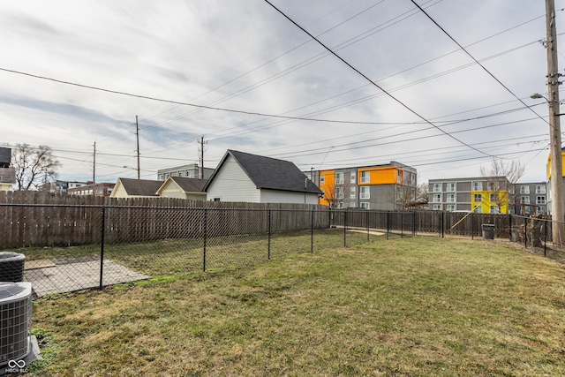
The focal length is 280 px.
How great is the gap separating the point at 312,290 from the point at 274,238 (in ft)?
27.6

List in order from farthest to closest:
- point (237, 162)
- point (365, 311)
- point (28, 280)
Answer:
point (237, 162) > point (28, 280) > point (365, 311)

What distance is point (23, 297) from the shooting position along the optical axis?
8.69 feet

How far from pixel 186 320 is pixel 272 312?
4.16 feet

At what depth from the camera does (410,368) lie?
9.49 feet

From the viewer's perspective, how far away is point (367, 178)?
46.0m

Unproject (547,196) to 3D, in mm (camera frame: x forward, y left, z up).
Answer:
(26859, -25848, -774)

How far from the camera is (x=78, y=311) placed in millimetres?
4082

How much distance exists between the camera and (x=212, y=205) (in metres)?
14.2

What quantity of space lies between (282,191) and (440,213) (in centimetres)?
1086

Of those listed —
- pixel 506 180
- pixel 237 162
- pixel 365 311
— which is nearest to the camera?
pixel 365 311

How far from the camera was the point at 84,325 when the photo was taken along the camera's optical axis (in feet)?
11.9

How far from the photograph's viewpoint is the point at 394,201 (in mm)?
40938

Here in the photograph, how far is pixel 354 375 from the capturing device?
275 cm

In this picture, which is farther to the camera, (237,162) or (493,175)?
(493,175)

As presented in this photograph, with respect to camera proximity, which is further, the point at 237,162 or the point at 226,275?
the point at 237,162

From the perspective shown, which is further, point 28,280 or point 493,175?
point 493,175

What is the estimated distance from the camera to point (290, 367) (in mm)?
2855

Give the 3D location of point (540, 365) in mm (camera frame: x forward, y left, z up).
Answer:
(3020, -2828, -1934)

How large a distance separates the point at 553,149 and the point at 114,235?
19.3 m

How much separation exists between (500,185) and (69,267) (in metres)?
35.7

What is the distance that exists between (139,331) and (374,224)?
2112 cm

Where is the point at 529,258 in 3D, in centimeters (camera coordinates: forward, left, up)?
(991, -887, -251)
